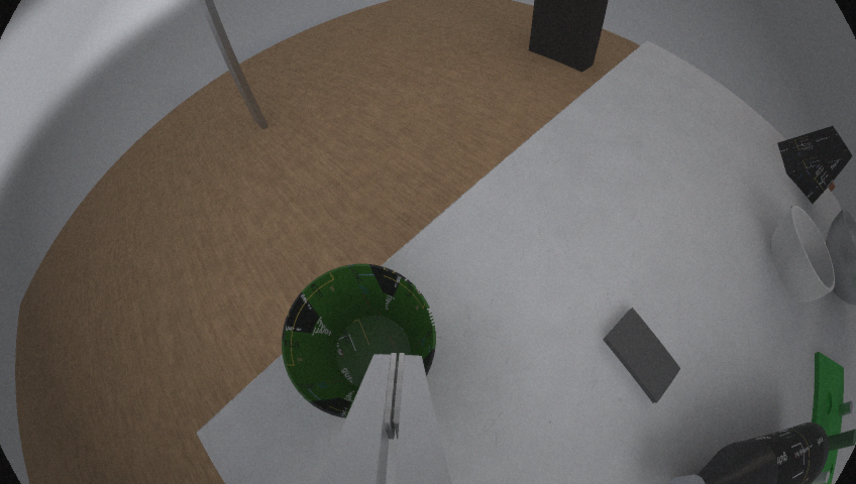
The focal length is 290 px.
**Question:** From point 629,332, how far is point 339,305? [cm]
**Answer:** 19.5

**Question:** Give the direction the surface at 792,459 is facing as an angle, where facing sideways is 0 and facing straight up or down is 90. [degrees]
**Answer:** 71

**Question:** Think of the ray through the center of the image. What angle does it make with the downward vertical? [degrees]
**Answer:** 32

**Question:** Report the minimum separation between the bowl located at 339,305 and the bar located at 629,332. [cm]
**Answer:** 11.8

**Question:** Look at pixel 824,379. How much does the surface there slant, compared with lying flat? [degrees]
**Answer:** 1

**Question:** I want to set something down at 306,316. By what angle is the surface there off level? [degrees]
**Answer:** 70

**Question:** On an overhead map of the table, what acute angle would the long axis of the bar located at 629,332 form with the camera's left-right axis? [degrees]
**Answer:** 56

